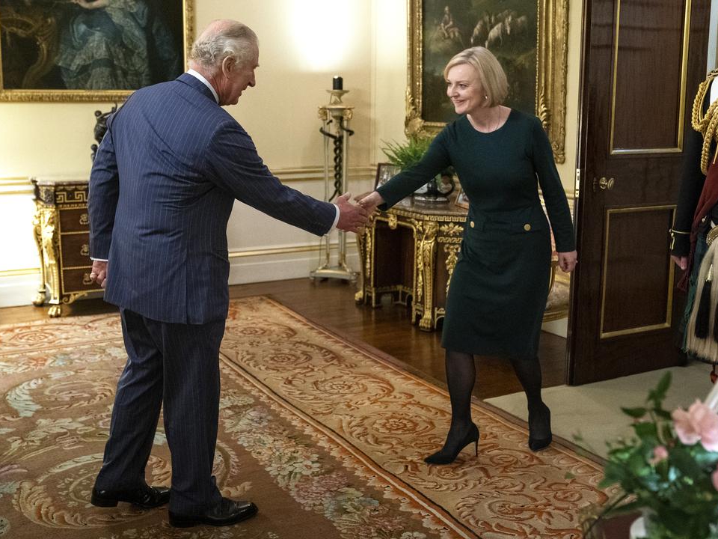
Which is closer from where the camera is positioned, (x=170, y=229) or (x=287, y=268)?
(x=170, y=229)

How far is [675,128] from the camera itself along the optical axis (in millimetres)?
4708

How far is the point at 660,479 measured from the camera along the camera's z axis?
1.29 m

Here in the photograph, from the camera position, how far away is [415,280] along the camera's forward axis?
19.5ft

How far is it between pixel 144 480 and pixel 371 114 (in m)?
5.20

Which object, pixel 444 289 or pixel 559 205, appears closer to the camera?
pixel 559 205

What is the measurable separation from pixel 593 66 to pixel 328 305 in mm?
2934

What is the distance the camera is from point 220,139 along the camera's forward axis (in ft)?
8.82

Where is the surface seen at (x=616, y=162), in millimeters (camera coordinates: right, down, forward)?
(1328, -553, 4511)

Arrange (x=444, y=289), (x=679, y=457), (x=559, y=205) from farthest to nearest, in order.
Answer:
(x=444, y=289) > (x=559, y=205) > (x=679, y=457)

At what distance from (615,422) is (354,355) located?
167 cm

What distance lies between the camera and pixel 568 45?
551cm

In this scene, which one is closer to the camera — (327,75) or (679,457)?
(679,457)

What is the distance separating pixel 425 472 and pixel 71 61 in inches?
178

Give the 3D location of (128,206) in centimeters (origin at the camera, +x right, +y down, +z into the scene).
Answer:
(-74, -20, 280)

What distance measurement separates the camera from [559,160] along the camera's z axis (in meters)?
5.64

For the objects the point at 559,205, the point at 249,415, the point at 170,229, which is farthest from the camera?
the point at 249,415

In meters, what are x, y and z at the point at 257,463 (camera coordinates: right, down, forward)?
(-0.42, 0.79, 3.59)

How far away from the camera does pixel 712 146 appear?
3227mm

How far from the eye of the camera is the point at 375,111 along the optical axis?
7790 mm

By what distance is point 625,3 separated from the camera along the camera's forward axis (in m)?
4.38

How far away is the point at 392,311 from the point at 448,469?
292 centimetres

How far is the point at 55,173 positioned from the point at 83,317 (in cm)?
118
